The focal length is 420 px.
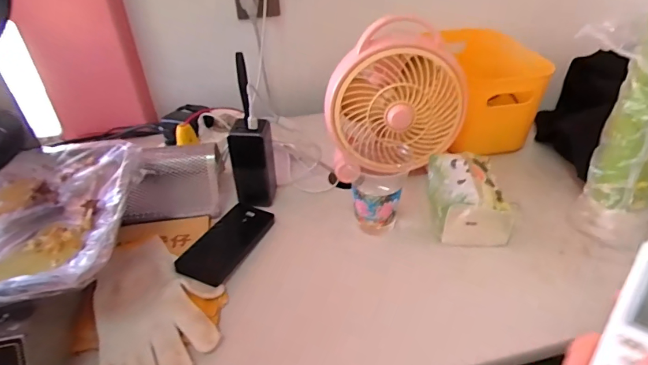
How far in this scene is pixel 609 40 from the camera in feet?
1.459

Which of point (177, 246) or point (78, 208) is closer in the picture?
point (78, 208)

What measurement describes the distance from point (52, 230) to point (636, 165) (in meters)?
0.663

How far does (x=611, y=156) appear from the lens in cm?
51.9

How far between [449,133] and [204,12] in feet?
2.334

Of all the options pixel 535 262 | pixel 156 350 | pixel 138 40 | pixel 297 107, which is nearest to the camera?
pixel 156 350

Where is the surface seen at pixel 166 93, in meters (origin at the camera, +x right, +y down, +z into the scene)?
(-0.362, -0.204, 0.962)

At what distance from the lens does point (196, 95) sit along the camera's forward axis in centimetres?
106.9

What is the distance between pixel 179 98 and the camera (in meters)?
1.014

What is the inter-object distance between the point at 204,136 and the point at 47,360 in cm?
44.4

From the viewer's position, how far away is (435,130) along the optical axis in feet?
2.102

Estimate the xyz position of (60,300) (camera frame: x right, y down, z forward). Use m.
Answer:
(-0.275, 0.123, 0.437)

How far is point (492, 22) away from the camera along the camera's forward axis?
1255mm

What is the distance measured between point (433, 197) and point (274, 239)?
0.807 ft

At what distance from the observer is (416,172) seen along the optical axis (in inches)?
26.85

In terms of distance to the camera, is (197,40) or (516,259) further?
(197,40)

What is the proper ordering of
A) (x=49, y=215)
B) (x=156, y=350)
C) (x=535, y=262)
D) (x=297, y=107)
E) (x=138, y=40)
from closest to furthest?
1. (x=156, y=350)
2. (x=49, y=215)
3. (x=535, y=262)
4. (x=138, y=40)
5. (x=297, y=107)

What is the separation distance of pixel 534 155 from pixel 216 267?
0.592 metres

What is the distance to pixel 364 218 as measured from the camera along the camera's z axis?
1.881 ft

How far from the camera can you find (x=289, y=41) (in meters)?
0.917

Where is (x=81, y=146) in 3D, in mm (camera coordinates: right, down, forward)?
(-341, -51, 589)

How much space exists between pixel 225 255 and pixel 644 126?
521mm

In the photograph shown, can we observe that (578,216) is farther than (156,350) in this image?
Yes
